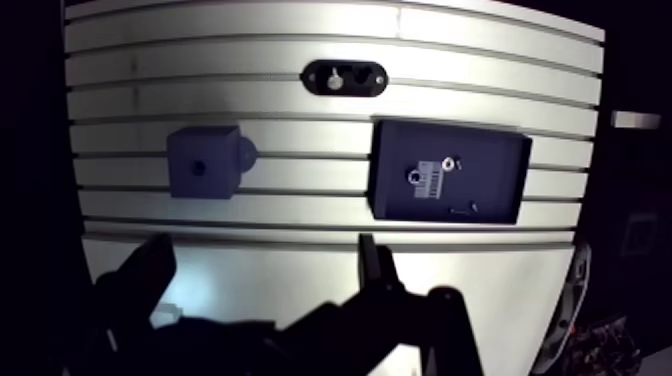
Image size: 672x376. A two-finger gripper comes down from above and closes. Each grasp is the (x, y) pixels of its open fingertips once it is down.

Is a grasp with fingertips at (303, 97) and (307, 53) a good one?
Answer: No

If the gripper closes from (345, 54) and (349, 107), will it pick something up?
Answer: Yes

